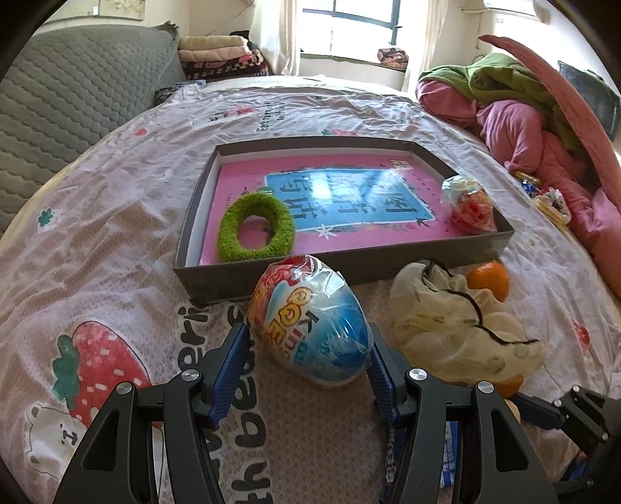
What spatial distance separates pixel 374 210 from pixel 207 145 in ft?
0.942

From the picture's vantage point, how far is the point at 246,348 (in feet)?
0.364

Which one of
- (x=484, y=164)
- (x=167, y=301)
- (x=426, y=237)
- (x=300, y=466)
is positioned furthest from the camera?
(x=484, y=164)

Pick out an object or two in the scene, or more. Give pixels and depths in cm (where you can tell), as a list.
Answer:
- pink book [349, 194]: 24.5 cm
- red wrapped egg [471, 209]: 18.4 cm
- green fuzzy ring [254, 228]
- grey quilted headboard [70, 100]
- strawberry-print sheet [117, 232]: 19.1 cm

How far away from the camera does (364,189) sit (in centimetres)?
25.5

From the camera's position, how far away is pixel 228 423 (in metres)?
0.102

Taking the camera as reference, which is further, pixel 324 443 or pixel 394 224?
pixel 394 224

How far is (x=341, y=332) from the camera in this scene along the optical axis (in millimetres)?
92

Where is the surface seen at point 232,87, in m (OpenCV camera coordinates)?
(-0.374, -0.903, 0.917)

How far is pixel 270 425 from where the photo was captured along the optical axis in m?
0.105

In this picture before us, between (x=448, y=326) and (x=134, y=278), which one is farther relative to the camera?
(x=134, y=278)

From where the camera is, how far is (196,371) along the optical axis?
76mm

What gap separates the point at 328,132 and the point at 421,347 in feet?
1.373

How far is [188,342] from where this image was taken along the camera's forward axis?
0.125 meters

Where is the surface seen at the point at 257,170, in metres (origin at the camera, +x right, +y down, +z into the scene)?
(-0.063, -0.122, 0.283)

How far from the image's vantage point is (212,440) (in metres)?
0.097

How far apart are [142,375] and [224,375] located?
0.232 ft
